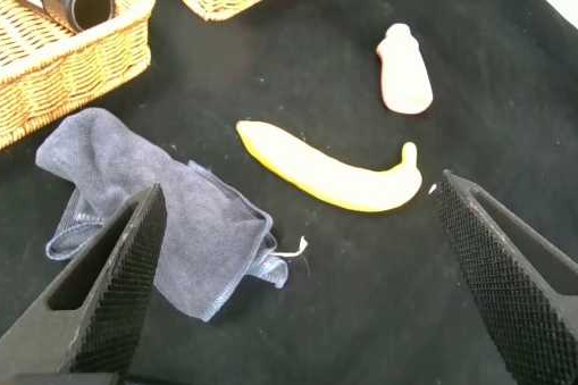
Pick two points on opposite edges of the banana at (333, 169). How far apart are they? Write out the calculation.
Actual size: about 15.6 cm
Edge pixels: (257, 159), (420, 181)
Size in the image = sqrt((420 - 257)^2 + (181 - 159)^2) = 164 px
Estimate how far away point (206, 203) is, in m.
0.258
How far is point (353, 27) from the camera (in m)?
0.445
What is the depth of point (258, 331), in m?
0.274
